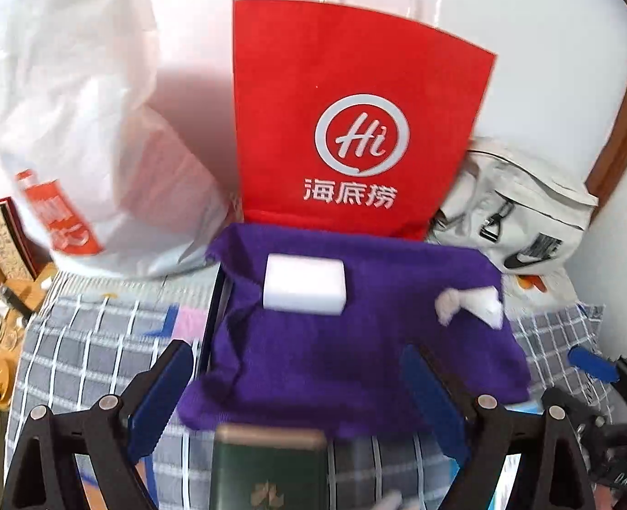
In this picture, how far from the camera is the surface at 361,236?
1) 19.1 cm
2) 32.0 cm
2)

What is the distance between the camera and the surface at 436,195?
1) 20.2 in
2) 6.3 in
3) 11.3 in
3)

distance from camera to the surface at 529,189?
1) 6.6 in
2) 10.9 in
2)

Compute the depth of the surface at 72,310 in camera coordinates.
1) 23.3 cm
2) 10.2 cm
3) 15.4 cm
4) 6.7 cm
1)

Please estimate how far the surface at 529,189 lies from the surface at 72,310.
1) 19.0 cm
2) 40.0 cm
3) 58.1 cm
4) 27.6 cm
3)

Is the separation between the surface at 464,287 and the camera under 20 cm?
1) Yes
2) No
2)

